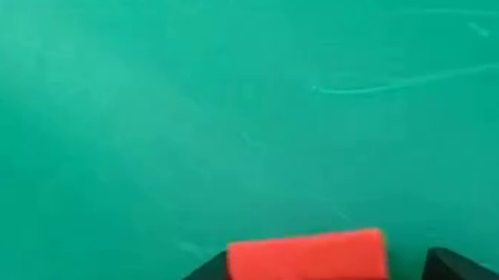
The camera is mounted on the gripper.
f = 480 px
**Between point (235, 179) and point (319, 148), how far is it?
[a] 2 centimeters
[b] 1 centimeter**
[a]

**Of point (278, 215) and point (124, 90), which one is farther from the camera?
[a] point (278, 215)
[b] point (124, 90)**
[b]

**point (228, 150) further than 6 centimeters from cam
[a] No
[b] Yes**
[b]

